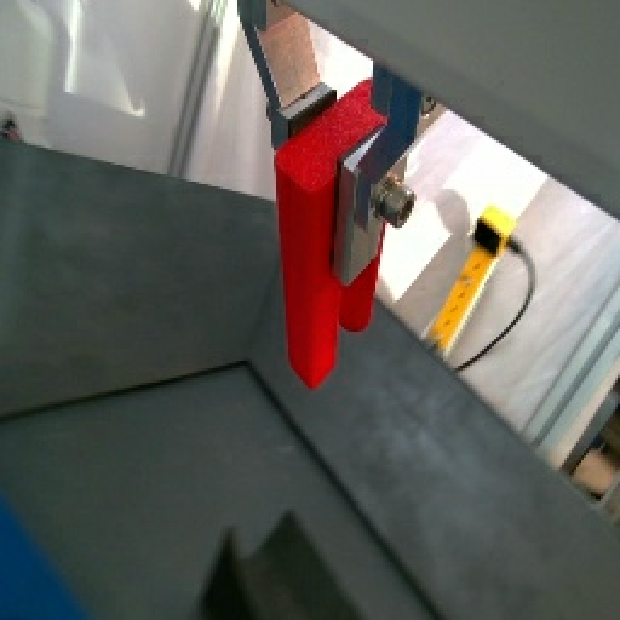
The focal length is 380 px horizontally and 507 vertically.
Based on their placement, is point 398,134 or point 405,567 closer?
point 398,134

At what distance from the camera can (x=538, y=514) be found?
0.46m

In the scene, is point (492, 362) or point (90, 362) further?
point (492, 362)

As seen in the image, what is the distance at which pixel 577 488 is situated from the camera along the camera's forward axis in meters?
0.47

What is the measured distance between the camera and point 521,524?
1.496 feet

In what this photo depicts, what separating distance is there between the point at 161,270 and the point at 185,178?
599mm

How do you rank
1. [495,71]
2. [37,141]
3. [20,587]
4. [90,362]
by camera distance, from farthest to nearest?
[37,141] > [90,362] > [20,587] > [495,71]

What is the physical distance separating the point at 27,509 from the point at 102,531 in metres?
0.06

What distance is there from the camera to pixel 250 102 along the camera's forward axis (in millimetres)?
902

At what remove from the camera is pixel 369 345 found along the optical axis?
581 mm

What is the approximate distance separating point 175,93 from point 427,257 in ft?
2.36

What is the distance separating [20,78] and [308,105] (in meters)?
0.57

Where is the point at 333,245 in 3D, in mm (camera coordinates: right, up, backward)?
(10, 16, -124)

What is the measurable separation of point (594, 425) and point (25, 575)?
0.76 metres

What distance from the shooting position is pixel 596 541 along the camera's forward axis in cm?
44.0

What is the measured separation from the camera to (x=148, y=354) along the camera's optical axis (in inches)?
18.68

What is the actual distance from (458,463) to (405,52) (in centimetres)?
49.7

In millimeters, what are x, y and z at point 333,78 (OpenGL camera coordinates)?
(59, 342, -735)

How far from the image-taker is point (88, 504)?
345mm

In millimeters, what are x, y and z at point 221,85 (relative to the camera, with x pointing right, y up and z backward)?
(-202, 424, -940)

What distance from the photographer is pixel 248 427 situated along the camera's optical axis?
1.680 ft

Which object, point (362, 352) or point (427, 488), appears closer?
point (427, 488)

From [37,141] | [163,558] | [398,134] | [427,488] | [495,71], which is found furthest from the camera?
[37,141]
